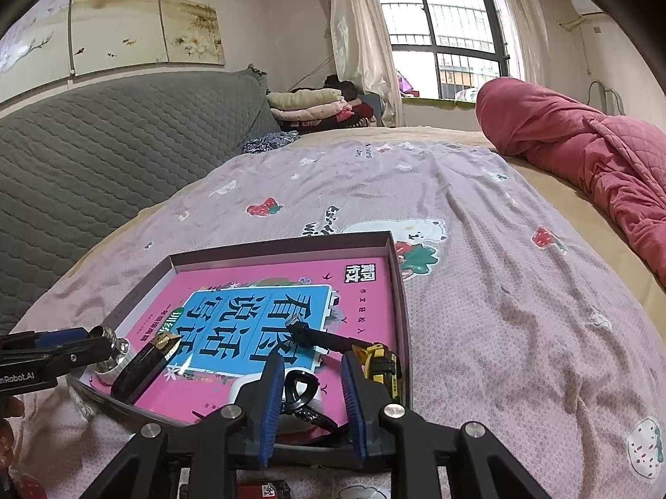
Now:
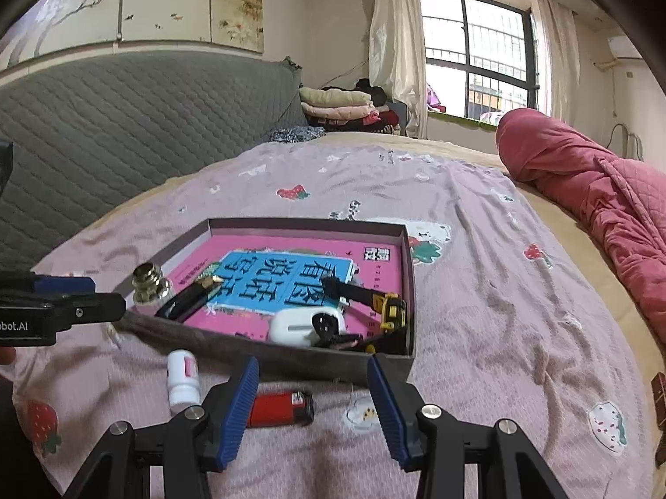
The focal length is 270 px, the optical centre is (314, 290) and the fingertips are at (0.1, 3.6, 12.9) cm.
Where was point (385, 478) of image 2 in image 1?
out of view
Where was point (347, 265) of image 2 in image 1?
[324, 294]
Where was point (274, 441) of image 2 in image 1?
out of view
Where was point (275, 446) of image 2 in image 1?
out of view
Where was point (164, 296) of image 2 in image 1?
[121, 362]
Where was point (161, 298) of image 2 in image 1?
[119, 365]
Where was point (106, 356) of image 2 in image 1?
[78, 430]
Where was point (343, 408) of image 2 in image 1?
out of view
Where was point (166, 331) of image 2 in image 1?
[124, 407]
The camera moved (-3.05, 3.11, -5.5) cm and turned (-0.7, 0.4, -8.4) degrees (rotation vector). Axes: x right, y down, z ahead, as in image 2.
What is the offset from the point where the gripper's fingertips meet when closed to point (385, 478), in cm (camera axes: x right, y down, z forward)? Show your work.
In image 1: out of view, so can't triangulate
Depth by eye: about 12.7 cm
Right of the camera: about 4.2 cm
Down from the camera: about 11.1 cm
Offset = (right, down, depth) - fingertips = (4.2, 11.1, 12.7) - (0.1, 3.6, 12.9) = (4.1, 7.5, -0.2) cm
Between the fingers? no
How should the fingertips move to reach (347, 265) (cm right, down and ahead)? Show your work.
In image 1: (324, 294)
Lens distortion: small
With the camera's turn undone = (324, 294) rotated by (0.7, -0.4, 8.4) degrees = (322, 292)
Parallax in y = 292 - 265 = 27 px
Pixels from centre = 292 - 290 = 2 px
Depth = (focal length * move down - pixels from centre * move ahead) / parallax = (270 * 3.11 - 2 * (-5.5)) / 27 = (839.7 - (-11)) / 27 = 850.7 / 27 = 31.5 cm
Right of the camera = (x - centre x) * depth / focal length = (347 - 314) * 31.5 / 270 = 3.9 cm
Down from the camera = (y - centre y) * depth / focal length = (265 - 290) * 31.5 / 270 = -2.9 cm
Offset = (right, down, depth) - fingertips = (3.9, -2.9, 31.5) - (0.1, 3.6, 12.9) = (3.8, -6.5, 18.6) cm
Between the fingers? no
